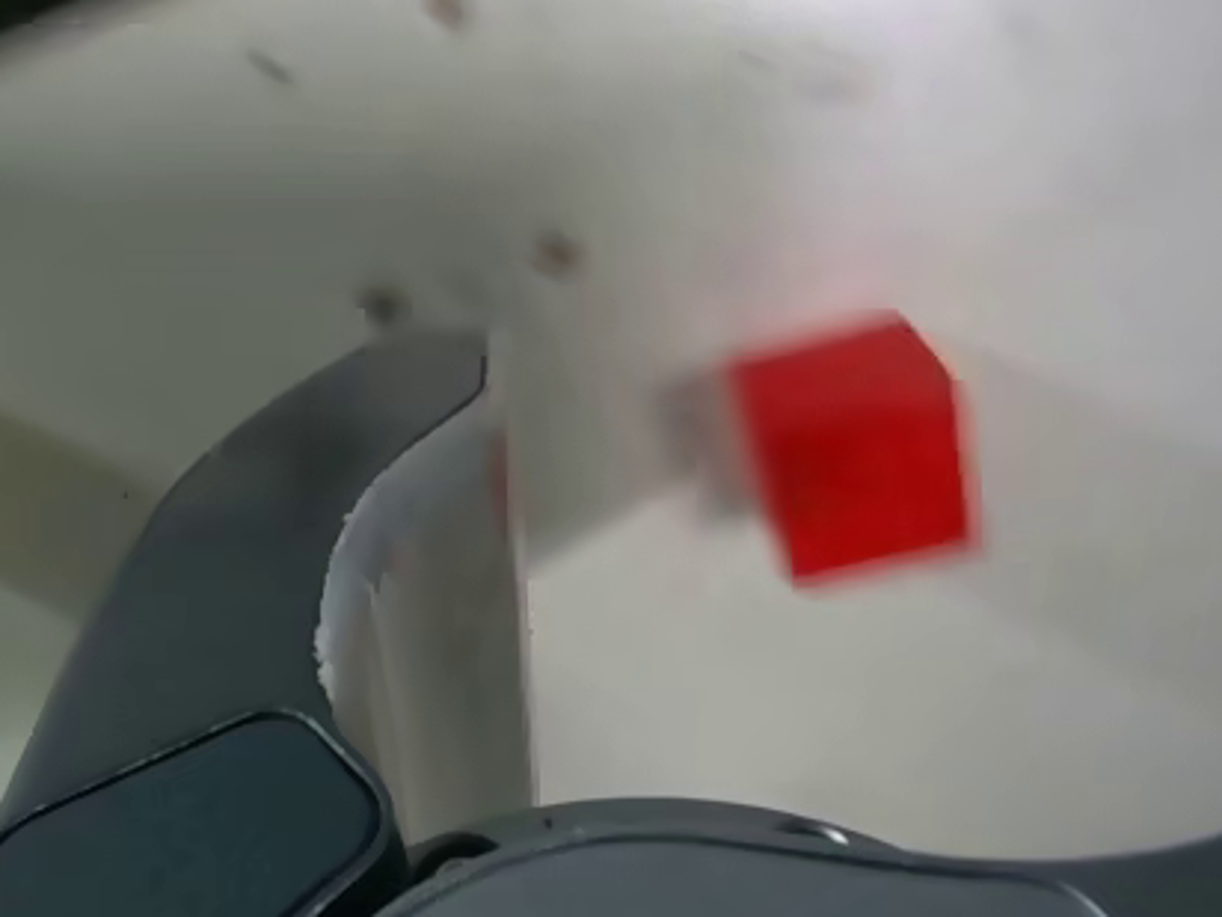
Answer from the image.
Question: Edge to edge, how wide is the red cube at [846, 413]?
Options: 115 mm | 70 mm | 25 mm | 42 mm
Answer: 42 mm

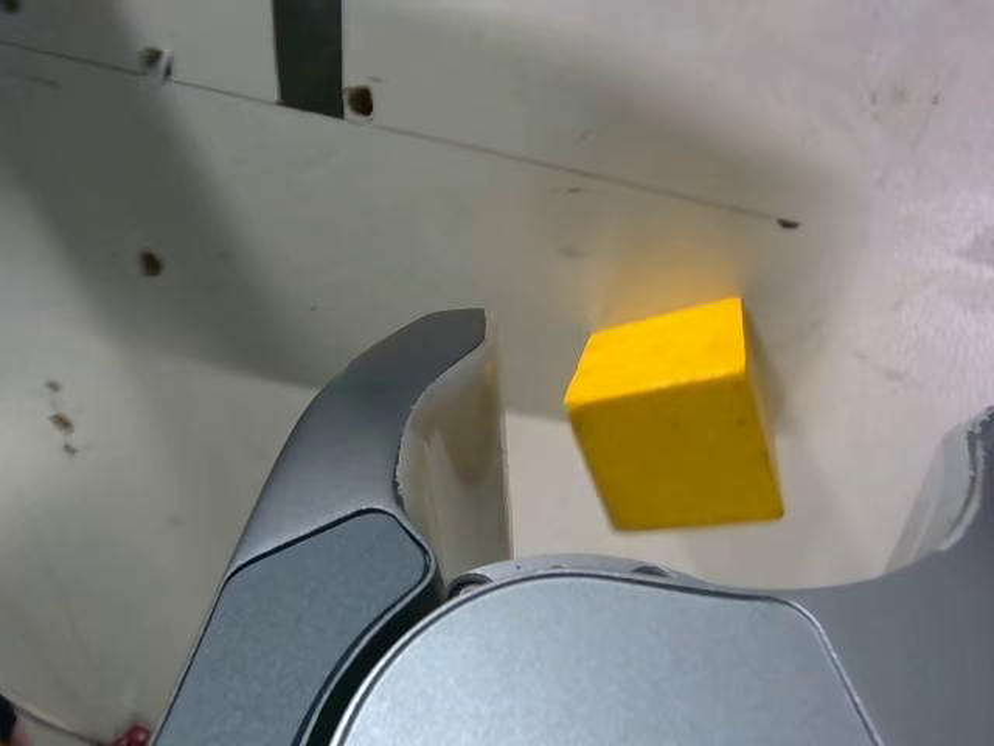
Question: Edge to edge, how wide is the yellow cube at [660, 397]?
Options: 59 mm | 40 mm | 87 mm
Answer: 40 mm

